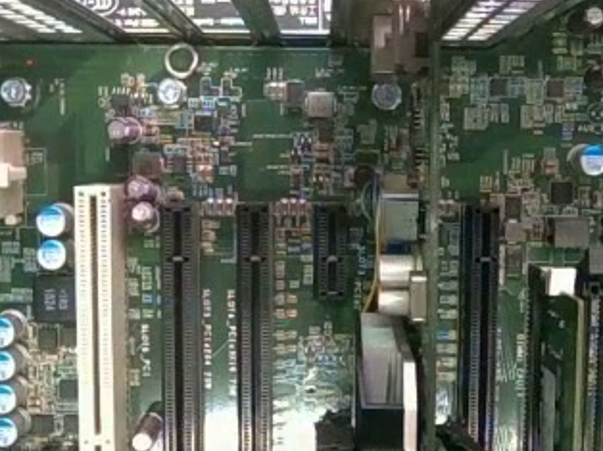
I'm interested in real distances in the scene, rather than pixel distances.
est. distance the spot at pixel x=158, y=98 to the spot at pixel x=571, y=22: 114 millimeters
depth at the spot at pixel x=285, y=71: 206 millimeters
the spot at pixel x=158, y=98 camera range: 207 millimeters
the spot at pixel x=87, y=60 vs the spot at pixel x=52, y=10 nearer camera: the spot at pixel x=52, y=10
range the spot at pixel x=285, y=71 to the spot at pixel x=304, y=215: 40 millimeters
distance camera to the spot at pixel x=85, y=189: 199 millimeters
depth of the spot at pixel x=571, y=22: 199 millimeters
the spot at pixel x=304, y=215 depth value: 209 millimeters
